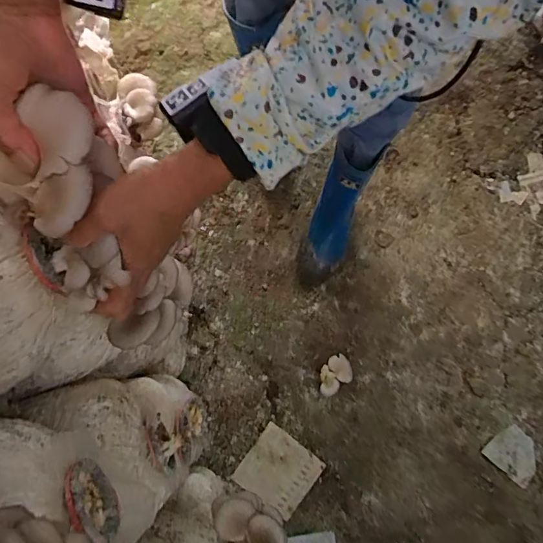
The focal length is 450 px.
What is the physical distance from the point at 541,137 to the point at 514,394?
0.569 m

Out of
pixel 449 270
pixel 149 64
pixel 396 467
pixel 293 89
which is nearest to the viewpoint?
pixel 293 89

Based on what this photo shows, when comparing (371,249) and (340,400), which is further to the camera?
(371,249)

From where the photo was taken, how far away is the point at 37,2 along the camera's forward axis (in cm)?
29.4

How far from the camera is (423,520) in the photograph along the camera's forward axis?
2.707 feet

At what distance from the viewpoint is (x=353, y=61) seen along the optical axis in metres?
0.252

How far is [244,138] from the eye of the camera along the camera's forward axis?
269 mm

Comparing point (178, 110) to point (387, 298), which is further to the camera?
point (387, 298)

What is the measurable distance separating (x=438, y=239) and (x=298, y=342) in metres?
0.370

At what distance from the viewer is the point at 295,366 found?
871mm

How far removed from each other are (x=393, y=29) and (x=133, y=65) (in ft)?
3.101

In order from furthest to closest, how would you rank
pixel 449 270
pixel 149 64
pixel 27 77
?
pixel 149 64
pixel 449 270
pixel 27 77

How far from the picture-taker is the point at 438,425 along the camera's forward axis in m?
0.870

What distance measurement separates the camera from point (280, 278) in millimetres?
944

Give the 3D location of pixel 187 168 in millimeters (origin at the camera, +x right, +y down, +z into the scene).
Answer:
(-54, -67, 294)

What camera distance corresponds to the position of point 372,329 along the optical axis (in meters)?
0.907

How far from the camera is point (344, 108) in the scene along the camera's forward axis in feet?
0.889

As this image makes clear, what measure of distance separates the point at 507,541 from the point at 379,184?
71.7 centimetres

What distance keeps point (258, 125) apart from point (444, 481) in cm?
80.9

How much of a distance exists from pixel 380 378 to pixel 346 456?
160 mm

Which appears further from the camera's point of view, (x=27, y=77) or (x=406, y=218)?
(x=406, y=218)

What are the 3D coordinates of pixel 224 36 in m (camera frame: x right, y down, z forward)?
(-0.107, -0.539, 1.043)

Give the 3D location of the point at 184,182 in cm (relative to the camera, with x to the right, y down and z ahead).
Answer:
(-5.6, -5.7, 29.3)
